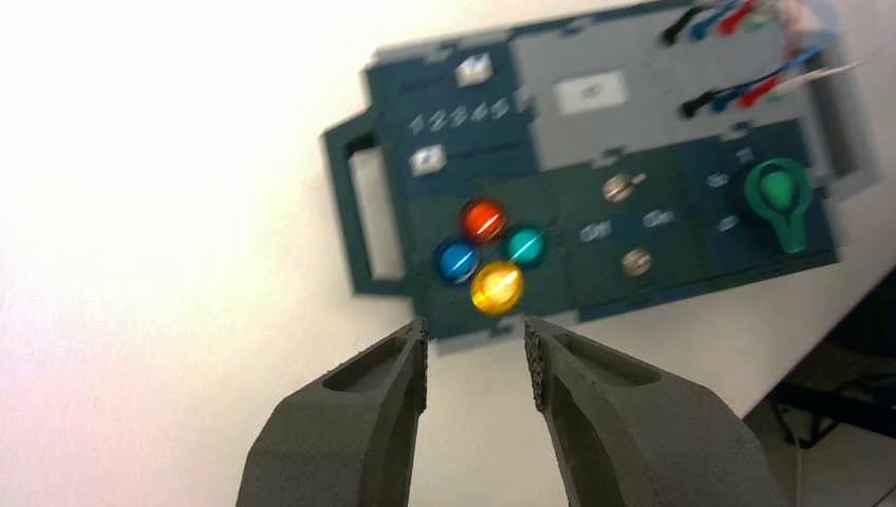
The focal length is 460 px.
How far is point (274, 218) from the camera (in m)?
0.40
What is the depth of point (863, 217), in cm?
42.4
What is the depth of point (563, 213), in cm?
32.4
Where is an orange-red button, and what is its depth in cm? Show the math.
Location: (483, 217)
Opposite edges: (461, 220), (506, 220)
Apparent size = 506 - 461 = 45 px
True size: about 3.1 cm
Depth = focal length * true size / apparent size = 460 * 3.1 / 45 = 31.7 cm
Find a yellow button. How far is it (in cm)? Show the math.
Location: (496, 289)
Opposite edges: (471, 288), (523, 288)
Apparent size = 523 - 471 = 52 px
True size: about 3.5 cm
Depth = focal length * true size / apparent size = 460 * 3.5 / 52 = 31.0 cm
